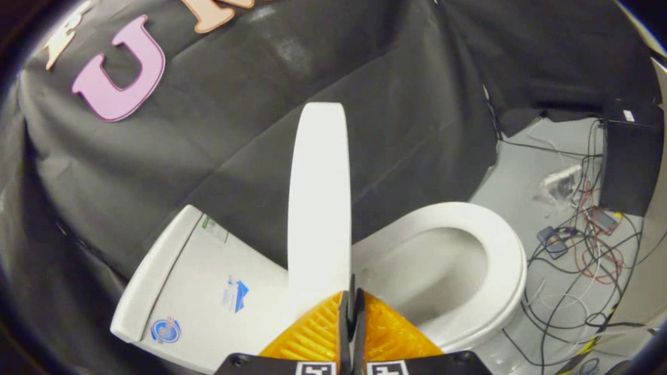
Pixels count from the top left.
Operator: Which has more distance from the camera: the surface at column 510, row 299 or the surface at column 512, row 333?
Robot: The surface at column 512, row 333.
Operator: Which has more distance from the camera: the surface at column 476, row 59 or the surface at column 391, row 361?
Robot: The surface at column 476, row 59.
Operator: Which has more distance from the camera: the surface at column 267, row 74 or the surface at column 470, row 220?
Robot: The surface at column 267, row 74.
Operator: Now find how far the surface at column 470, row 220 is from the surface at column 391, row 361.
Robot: 369 mm.
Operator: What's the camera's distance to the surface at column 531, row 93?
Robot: 858 mm.
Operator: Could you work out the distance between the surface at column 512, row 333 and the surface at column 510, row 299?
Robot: 376 mm.
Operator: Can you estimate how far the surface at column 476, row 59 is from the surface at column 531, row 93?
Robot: 357 mm.
